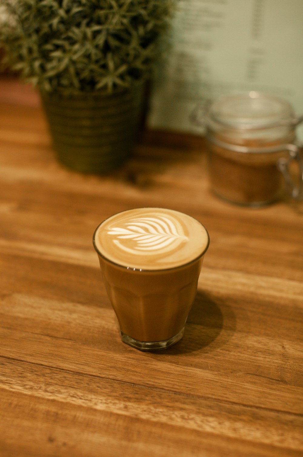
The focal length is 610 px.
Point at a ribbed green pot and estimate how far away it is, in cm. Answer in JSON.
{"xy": [93, 128], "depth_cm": 71.8}
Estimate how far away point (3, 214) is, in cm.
67.2
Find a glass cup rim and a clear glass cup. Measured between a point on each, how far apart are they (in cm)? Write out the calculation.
Glass cup rim: at (147, 269), depth ≈ 42.1 cm
Clear glass cup: at (149, 293), depth ≈ 43.8 cm
Difference in the image plane ≈ 1.8 cm
Depth difference = 43.8 - 42.1 = 1.7 cm
Distance = √(difference in the image plane² + depth difference²) = √(1.8² + 1.7²) = 2.5 cm
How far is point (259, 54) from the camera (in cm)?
76.6
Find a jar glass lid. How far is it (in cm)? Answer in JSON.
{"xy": [250, 111], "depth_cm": 68.3}
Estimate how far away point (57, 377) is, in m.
0.462
